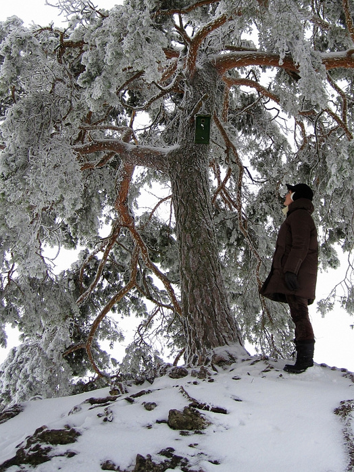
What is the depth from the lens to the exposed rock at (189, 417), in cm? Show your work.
Edges: (167, 423), (210, 423)
Real size across the view ≈ 24.7 cm
Apparent size = 210 − 167 = 43 px
Focal length ≈ 530 px
Depth = focal length × real size / apparent size = 530 × 24.7 / 43 = 304.4 cm
